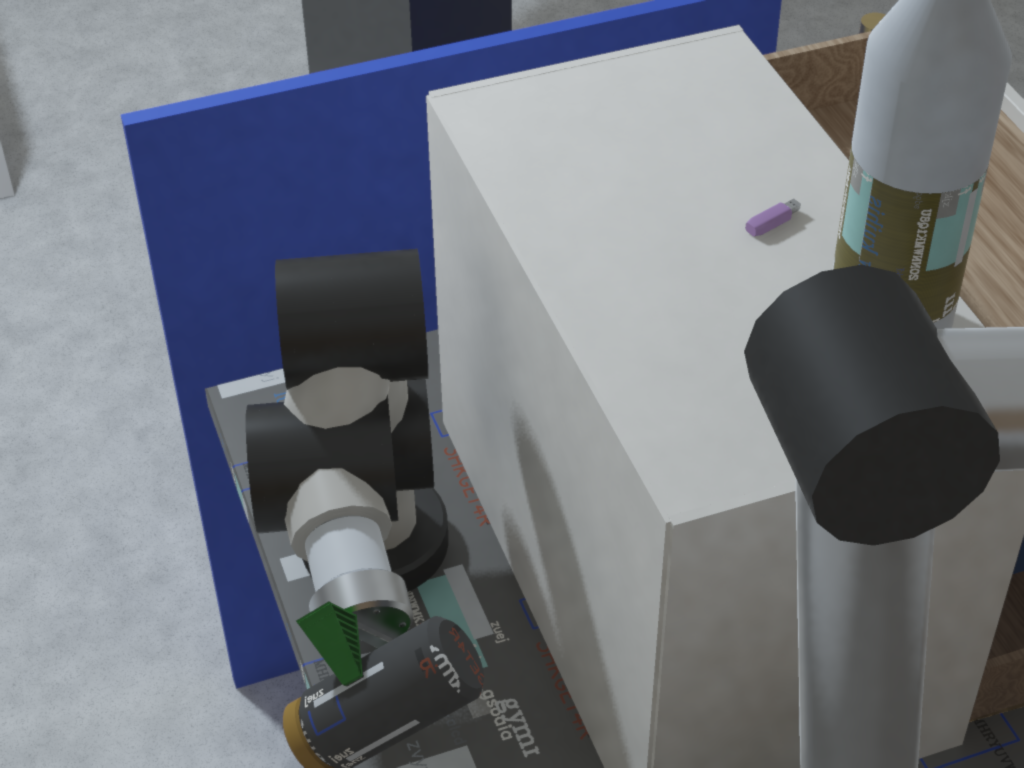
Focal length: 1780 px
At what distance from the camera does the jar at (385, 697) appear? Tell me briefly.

Somewhere near 1.26 m.

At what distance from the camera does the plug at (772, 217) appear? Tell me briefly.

Somewhere near 1.33 m.

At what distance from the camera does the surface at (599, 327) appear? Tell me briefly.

Somewhere near 1.26 m.

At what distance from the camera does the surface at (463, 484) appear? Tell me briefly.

Somewhere near 1.68 m.

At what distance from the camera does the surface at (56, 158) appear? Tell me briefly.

Somewhere near 3.31 m.

